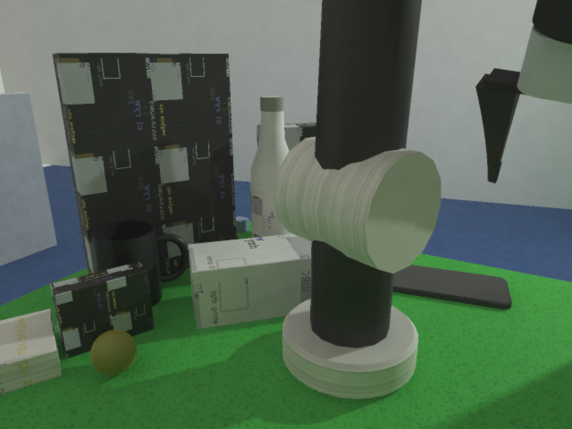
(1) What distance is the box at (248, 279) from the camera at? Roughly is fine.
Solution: 47 centimetres
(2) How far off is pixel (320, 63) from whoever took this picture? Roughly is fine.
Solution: 34 centimetres
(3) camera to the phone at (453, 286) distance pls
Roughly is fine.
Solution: 55 centimetres
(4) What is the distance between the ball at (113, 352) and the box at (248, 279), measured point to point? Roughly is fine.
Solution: 15 centimetres
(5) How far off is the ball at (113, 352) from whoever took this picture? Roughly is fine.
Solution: 39 centimetres
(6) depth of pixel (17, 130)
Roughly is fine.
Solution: 249 centimetres
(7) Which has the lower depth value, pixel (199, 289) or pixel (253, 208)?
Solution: pixel (199, 289)
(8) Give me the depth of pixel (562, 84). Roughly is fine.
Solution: 29 centimetres
